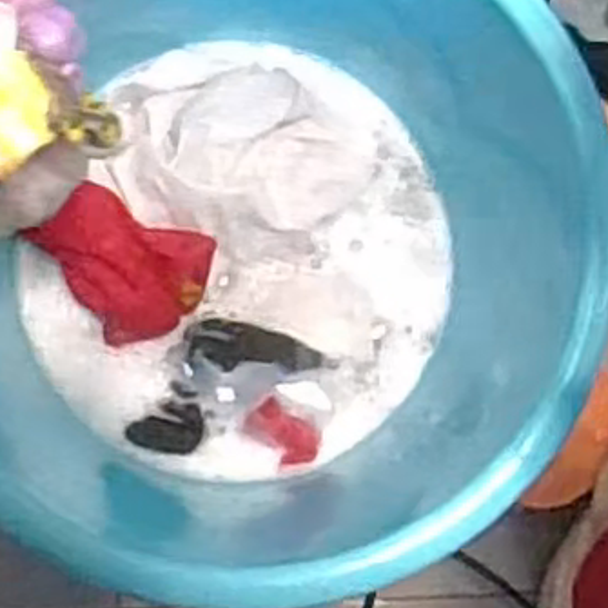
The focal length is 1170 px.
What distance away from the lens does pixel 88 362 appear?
0.649 metres

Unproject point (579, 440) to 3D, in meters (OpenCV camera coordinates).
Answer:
(0.167, 0.081, 0.740)

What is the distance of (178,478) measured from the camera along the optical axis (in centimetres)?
65.3

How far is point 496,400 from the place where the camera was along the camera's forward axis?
0.673 m

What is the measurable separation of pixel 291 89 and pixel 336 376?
0.531 ft

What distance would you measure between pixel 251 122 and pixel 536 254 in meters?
0.173

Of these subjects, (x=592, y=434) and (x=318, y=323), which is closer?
(x=318, y=323)

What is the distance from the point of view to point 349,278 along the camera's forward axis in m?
0.664

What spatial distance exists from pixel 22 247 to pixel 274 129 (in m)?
0.155

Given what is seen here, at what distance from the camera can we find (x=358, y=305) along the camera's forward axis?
2.171ft

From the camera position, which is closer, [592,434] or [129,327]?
[129,327]

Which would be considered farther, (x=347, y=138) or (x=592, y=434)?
(x=592, y=434)

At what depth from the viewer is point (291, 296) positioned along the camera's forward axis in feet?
2.173

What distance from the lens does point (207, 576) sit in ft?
1.727

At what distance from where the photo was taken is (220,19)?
2.181ft

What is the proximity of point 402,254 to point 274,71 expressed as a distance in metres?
0.128

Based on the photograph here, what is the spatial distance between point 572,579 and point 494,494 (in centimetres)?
27.4

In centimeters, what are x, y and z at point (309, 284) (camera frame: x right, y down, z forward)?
(0.3, -1.1, 66.2)

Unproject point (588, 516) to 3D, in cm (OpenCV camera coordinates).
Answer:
(16.9, 12.5, 73.3)

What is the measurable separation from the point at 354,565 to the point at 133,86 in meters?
0.296

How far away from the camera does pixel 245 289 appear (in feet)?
2.169
